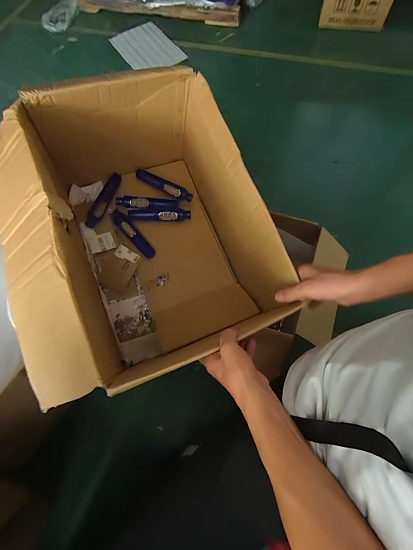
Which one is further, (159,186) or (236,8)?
(236,8)

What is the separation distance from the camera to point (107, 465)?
920 mm

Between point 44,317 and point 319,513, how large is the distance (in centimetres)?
45.5

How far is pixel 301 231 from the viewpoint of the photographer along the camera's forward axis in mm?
902

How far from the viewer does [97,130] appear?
0.66m

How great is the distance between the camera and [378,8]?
1.70m

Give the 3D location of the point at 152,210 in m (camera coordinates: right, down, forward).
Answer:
(-0.156, -0.186, 0.801)

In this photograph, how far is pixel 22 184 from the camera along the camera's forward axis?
19.85 inches

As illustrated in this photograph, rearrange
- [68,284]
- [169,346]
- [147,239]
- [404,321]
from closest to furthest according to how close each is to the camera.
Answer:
[404,321]
[68,284]
[169,346]
[147,239]

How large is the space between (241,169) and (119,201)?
0.40 m

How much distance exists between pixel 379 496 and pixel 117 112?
0.78 m

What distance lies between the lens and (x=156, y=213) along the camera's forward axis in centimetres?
80.0

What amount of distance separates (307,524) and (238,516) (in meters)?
0.46

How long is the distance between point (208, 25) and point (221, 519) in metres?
2.73

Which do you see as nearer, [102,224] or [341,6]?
[102,224]

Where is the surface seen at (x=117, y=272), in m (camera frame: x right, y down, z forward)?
(-0.236, -0.008, 0.744)

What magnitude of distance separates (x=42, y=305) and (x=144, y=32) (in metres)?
2.42

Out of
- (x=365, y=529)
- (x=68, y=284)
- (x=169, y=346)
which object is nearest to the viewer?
(x=365, y=529)

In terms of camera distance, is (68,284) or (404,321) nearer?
(404,321)

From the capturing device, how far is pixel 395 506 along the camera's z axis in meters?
0.24

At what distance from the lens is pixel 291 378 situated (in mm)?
416

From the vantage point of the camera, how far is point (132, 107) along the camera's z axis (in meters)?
0.65

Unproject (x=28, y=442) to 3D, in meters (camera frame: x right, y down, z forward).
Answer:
(-0.554, 0.523, 0.870)
